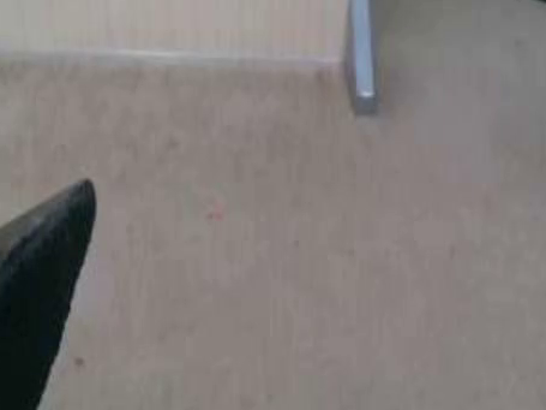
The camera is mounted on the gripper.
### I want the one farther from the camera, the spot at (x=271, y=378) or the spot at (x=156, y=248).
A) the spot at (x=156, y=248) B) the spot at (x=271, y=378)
A

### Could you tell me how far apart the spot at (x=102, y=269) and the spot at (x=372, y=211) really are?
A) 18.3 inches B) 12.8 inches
B

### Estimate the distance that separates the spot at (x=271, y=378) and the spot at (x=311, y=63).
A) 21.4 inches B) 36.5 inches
A

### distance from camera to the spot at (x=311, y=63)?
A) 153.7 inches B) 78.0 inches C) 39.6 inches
C

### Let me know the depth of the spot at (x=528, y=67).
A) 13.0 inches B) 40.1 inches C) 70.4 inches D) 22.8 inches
B

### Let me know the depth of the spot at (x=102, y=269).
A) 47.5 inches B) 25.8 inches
B

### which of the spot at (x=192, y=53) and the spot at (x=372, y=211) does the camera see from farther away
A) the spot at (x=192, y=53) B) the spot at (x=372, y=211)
A

